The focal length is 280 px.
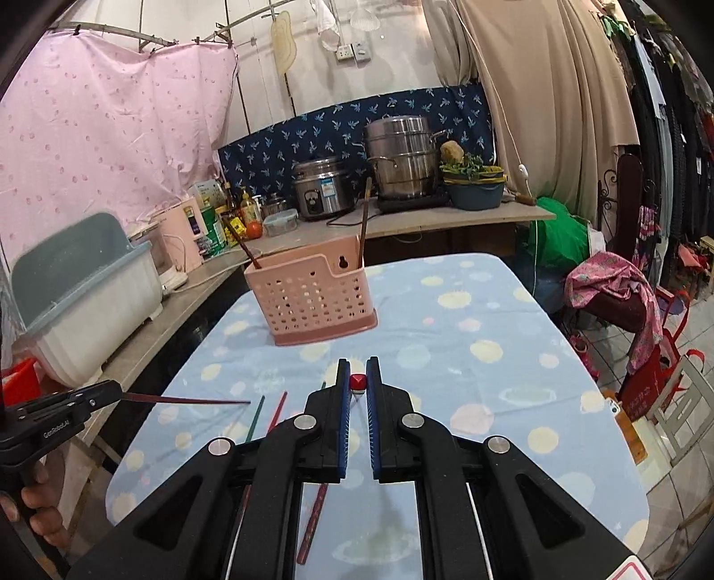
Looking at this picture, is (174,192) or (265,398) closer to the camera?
(265,398)

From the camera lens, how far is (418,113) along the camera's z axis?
1.104m

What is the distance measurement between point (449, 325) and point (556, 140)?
1259mm

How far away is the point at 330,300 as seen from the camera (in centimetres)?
43.4

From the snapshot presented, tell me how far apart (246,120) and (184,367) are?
1426 millimetres

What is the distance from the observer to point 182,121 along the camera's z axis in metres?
0.909

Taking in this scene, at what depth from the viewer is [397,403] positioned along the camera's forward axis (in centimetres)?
8.5

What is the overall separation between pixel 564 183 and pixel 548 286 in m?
0.599

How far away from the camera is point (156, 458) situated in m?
0.275

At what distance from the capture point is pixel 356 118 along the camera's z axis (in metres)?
1.143

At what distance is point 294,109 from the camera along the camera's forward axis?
1.217 metres

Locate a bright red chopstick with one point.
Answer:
(357, 383)

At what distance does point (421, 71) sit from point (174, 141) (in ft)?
4.242

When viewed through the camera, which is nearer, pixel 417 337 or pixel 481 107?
pixel 417 337

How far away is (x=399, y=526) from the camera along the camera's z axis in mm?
183

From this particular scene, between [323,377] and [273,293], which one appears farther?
[273,293]

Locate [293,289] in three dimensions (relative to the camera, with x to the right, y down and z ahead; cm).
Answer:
(-10.2, -1.6, 42.4)

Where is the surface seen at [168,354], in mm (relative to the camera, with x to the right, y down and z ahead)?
(-624, 180, 741)
